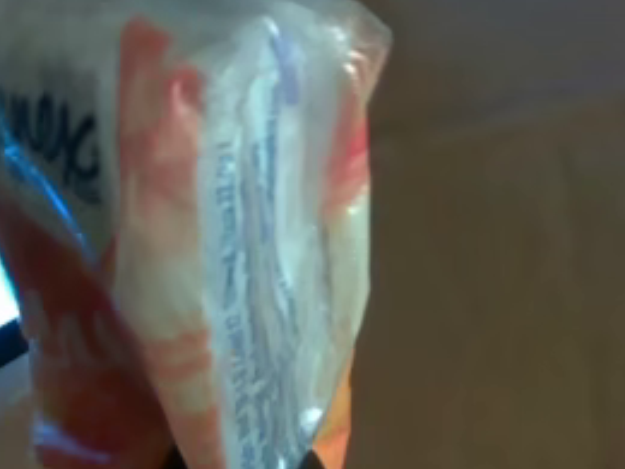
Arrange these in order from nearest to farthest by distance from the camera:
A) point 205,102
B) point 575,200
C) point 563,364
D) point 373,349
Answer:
1. point 205,102
2. point 575,200
3. point 563,364
4. point 373,349

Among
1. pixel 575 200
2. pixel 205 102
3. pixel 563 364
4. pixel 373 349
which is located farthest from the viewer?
pixel 373 349

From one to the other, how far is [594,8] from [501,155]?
44 mm

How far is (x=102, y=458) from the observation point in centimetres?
9.1

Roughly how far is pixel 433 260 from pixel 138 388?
0.521ft

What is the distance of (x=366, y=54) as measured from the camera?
0.295 feet

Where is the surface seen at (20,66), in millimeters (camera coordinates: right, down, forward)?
(-28, -16, 71)

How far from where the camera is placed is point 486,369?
24.1 centimetres

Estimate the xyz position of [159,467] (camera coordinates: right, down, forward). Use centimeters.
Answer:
(-1.7, 2.5, 8.5)

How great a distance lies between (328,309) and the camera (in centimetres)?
8.8

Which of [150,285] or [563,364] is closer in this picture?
[150,285]

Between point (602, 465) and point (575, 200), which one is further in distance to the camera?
point (602, 465)

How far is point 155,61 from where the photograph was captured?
0.07 metres

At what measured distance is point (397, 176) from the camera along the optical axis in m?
0.22

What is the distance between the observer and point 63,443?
0.09m

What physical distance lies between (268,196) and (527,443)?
0.652 feet

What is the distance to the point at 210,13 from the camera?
7.2cm

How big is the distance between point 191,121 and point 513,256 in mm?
167

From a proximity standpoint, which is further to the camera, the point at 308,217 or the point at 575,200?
the point at 575,200

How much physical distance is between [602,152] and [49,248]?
0.502 ft

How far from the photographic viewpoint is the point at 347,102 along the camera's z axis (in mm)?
87

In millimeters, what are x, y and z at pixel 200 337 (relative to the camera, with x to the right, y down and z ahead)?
(-10, 9, 71)

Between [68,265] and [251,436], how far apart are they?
2.5 cm
